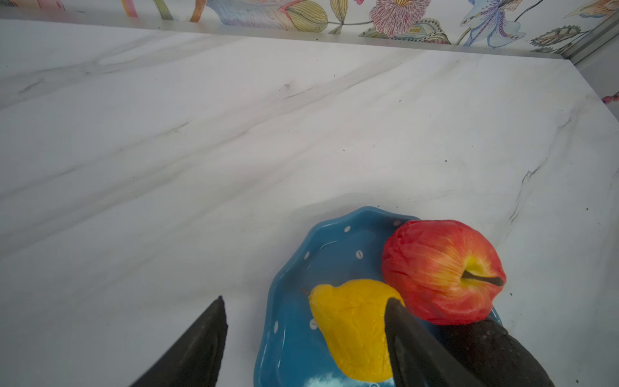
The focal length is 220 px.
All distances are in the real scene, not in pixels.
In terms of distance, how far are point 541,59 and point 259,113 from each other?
55.9 cm

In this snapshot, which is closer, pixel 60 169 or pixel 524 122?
pixel 60 169

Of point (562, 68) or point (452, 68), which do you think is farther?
point (562, 68)

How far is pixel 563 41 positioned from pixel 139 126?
2.534 ft

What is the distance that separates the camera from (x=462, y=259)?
0.425 ft

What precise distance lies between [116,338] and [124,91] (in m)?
0.201

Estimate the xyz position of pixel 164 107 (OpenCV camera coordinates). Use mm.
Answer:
(-140, -74, 214)

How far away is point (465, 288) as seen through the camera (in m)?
0.126

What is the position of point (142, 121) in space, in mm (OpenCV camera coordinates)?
(-155, -59, 204)

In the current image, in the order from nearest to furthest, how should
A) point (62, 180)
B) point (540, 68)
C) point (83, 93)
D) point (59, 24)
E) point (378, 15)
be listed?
point (62, 180) → point (83, 93) → point (59, 24) → point (378, 15) → point (540, 68)

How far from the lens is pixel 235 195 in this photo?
0.641 ft

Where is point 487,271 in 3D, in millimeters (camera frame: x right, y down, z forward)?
(113, 48, 135)

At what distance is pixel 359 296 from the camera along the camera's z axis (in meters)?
0.129

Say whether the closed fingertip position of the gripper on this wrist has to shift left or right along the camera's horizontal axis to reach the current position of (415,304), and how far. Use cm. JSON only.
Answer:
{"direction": "right", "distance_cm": 7.1}

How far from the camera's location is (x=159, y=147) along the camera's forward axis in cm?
19.8

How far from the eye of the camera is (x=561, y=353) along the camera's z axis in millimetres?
205

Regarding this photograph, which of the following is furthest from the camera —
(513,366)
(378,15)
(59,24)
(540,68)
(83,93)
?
(540,68)

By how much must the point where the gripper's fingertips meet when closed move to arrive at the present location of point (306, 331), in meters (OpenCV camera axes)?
(-0.001, 0.047, 0.063)

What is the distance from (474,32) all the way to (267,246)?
49.8 centimetres

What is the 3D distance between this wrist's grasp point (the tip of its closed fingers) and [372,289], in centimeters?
5.6

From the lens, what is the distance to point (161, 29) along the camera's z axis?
257mm

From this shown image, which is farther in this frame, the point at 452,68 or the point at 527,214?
the point at 452,68

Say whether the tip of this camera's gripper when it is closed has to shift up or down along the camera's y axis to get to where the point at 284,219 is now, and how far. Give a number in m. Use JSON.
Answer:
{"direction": "up", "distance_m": 0.025}

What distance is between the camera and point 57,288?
0.147m

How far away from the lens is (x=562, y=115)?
0.360 m

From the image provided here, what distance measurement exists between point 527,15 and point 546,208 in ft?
1.111
